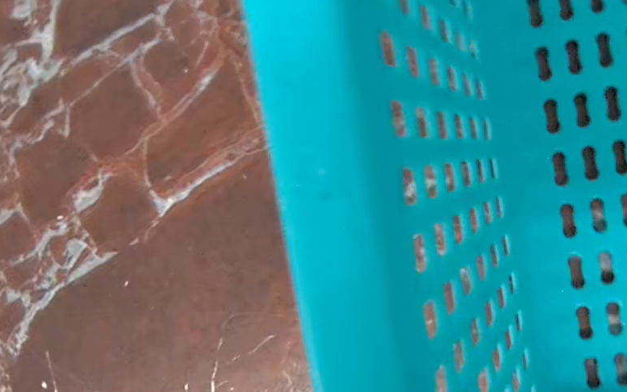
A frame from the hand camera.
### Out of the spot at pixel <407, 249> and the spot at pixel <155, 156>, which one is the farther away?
the spot at pixel <155, 156>

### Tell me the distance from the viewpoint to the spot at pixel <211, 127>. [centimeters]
approximately 19.5 cm

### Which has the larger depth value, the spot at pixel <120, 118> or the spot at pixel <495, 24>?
the spot at pixel <120, 118>

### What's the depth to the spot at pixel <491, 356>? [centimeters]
approximately 11.5 cm

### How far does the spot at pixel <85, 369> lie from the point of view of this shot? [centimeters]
approximately 21.4 cm

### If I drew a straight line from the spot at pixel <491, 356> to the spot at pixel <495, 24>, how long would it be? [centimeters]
approximately 8.8 cm

